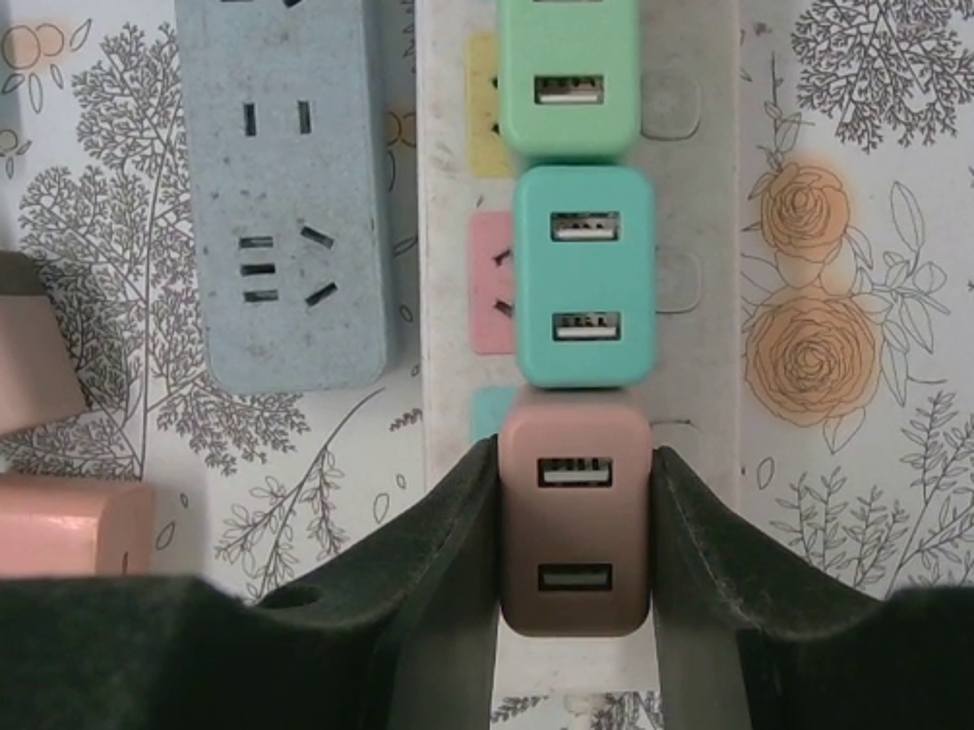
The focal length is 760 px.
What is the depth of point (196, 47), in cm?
17.7
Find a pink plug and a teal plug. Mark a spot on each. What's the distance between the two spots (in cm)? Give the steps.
Pink plug: at (572, 448), depth ≈ 12.8 cm
Teal plug: at (585, 219), depth ≈ 14.0 cm
Difference in the image plane ≈ 4.1 cm
Depth difference = 14.0 - 12.8 = 1.2 cm
Straight-line distance = √(difference in the image plane² + depth difference²) = √(4.1² + 1.2²) = 4.3 cm
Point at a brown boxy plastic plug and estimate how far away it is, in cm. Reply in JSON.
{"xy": [22, 384], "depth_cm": 18.2}
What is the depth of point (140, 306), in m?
0.20
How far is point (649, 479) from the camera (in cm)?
13.0
